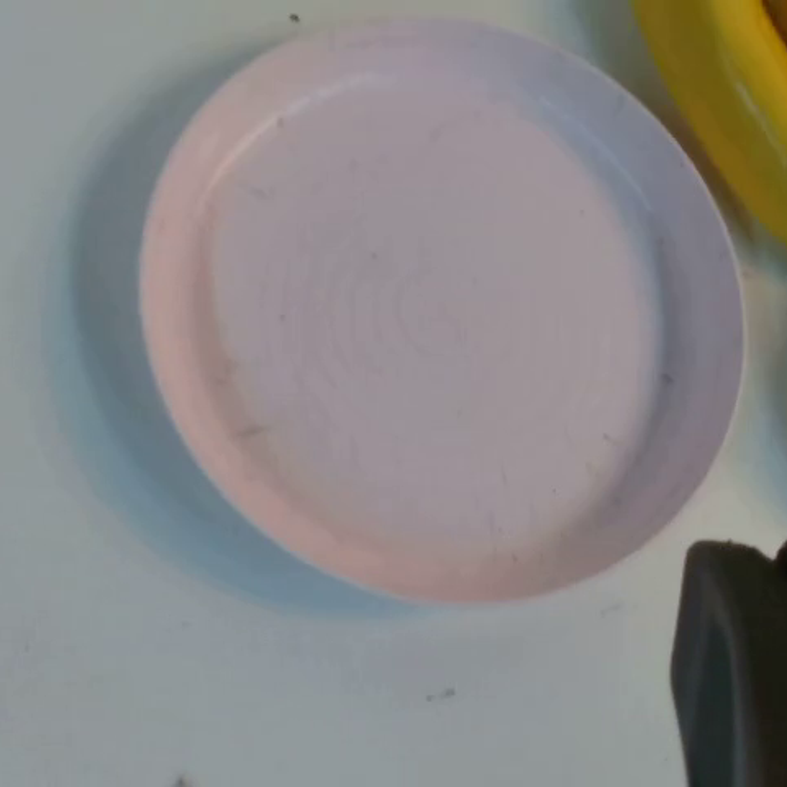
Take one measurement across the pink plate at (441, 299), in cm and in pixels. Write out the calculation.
Physical size ≈ 18.7 cm
Edges: (143, 311), (741, 311)
Apparent size = 741 − 143 = 598 px
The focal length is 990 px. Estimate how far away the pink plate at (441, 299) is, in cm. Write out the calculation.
Distance = focal length × physical size / apparent size = 990 × 18.7 / 598 = 31.0 cm
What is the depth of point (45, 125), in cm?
29.9
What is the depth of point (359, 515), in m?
0.28
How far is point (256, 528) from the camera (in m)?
0.26
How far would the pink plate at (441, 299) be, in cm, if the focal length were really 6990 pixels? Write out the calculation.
Distance = focal length × physical size / apparent size = 6990 × 18.7 / 598 = 218.6 cm
